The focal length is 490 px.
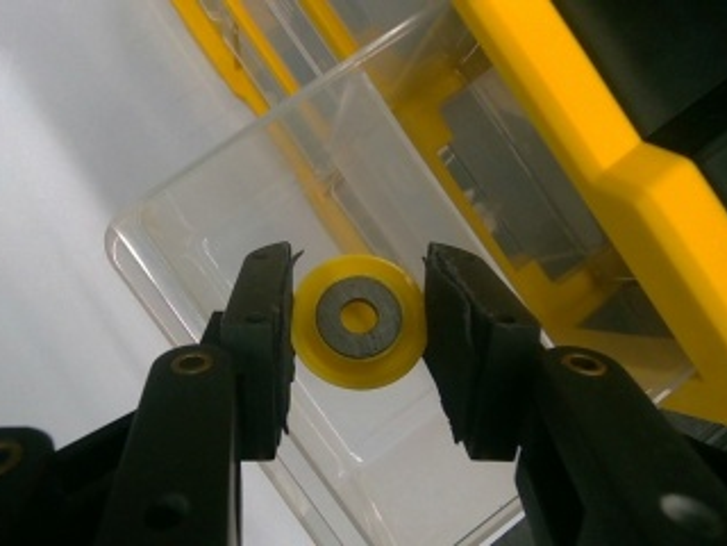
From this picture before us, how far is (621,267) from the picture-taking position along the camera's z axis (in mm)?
218

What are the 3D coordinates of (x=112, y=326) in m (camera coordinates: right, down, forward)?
(-0.201, 0.043, 0.377)

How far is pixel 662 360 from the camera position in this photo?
0.494 ft

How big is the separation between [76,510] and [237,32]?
328 millimetres

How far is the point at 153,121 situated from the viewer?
39.1 centimetres

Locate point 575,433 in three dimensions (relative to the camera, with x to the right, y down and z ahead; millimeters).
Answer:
(25, 19, 62)

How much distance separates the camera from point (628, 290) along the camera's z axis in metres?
0.208

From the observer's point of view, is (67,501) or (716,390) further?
(716,390)

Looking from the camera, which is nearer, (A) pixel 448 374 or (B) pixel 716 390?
(A) pixel 448 374

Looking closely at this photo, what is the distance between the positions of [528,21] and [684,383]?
105mm

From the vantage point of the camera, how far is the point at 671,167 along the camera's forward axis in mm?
119

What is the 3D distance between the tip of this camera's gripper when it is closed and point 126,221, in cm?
5.9

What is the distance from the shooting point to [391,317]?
0.098 m

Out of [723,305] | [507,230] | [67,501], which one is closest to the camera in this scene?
[67,501]

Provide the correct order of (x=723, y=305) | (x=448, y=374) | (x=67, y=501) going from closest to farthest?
1. (x=67, y=501)
2. (x=448, y=374)
3. (x=723, y=305)

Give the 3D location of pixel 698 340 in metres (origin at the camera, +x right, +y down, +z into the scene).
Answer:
(0.082, 0.017, 0.129)

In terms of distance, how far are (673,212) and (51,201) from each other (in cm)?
41.0

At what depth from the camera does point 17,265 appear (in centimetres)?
36.3

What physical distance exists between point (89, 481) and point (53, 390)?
0.372 m

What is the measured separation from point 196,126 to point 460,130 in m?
0.261

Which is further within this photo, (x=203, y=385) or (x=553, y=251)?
(x=553, y=251)

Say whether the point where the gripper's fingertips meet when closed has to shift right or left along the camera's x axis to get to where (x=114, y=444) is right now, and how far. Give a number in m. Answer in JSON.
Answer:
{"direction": "left", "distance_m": 0.033}

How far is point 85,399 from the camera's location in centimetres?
37.0

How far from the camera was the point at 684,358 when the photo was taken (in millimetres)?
144

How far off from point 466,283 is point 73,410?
0.387 m

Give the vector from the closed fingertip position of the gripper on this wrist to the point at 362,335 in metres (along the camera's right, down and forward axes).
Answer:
(0.001, 0.004, -0.016)

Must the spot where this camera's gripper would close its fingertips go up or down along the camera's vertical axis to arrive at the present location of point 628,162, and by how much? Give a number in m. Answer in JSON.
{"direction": "up", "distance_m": 0.035}
